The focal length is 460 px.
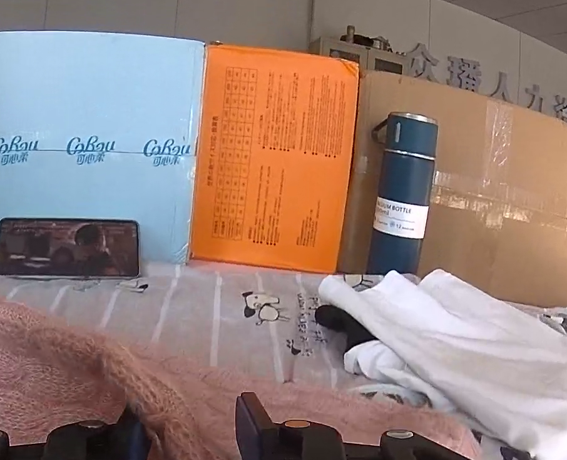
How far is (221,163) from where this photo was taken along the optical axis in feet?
1.910

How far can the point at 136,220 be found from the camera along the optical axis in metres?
0.511

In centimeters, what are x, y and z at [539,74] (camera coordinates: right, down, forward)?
(287.6, -176.4, 439.3)

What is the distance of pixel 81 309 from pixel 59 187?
0.183 meters

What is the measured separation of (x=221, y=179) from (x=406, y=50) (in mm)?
4063

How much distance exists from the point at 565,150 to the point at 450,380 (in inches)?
19.24

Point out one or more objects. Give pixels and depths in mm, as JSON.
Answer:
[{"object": "cardboard box", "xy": [495, 202], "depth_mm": 604}, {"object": "blue vacuum bottle", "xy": [399, 192], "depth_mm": 533}, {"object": "orange box", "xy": [273, 161], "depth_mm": 585}, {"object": "phone", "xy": [67, 245], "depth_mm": 460}, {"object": "crumpled white garment", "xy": [476, 352], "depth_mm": 341}, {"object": "blue foam board", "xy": [7, 152], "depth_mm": 438}]

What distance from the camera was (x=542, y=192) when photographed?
23.67 inches

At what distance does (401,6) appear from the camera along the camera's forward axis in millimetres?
3996

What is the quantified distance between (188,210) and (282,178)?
129 mm

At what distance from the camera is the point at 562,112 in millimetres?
4534

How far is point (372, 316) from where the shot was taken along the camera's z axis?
1.131 feet

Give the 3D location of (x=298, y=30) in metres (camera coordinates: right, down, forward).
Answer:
(0.193, -1.776, 3.920)

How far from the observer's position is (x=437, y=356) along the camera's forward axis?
1.007ft

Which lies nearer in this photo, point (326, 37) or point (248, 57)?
point (248, 57)

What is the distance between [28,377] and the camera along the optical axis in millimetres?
124

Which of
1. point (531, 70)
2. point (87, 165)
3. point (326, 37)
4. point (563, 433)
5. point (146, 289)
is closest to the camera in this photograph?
point (563, 433)

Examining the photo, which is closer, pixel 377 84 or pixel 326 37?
pixel 377 84
